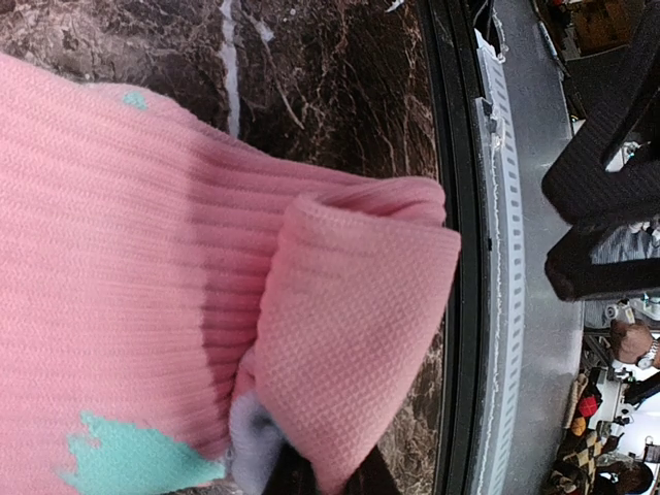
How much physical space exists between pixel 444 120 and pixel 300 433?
0.17 meters

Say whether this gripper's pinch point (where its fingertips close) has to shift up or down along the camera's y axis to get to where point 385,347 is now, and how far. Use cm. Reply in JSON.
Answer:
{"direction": "up", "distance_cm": 3.6}

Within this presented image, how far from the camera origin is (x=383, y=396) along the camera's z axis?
63mm

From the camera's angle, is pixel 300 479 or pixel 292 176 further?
pixel 292 176

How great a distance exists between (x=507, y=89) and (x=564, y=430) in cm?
53.9

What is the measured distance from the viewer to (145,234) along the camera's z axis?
0.222 ft

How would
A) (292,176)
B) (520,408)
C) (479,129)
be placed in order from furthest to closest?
(520,408), (479,129), (292,176)

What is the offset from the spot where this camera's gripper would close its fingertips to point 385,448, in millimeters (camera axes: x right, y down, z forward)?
(26, 35, 48)

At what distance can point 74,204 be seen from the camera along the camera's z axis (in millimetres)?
55

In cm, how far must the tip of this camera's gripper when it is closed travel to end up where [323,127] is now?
10.1

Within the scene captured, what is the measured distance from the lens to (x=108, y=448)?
0.06 metres

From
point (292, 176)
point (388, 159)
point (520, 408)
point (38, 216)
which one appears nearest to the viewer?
point (38, 216)

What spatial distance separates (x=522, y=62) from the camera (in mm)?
310

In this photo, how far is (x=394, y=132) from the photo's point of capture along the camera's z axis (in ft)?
0.48

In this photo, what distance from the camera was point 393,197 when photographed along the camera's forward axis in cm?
7.3

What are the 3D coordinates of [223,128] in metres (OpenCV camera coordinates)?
(-0.028, -0.035, 0.096)

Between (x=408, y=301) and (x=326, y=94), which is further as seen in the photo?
(x=326, y=94)

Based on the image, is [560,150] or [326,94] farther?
[560,150]

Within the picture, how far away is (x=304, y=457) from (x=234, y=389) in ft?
0.07

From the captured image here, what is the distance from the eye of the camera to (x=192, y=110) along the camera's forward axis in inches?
3.52

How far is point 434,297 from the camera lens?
6.6cm

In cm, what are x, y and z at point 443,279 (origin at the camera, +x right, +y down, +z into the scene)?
(2.4, 0.6, 6.7)

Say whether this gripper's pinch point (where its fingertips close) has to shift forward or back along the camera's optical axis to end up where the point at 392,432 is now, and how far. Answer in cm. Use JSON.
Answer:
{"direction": "forward", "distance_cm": 5.1}

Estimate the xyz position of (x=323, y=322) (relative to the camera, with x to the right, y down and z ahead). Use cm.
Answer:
(0.0, 1.4, 6.5)

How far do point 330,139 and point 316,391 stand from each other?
8.9 cm

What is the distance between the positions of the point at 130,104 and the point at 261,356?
60 millimetres

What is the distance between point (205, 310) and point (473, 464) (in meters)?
0.23
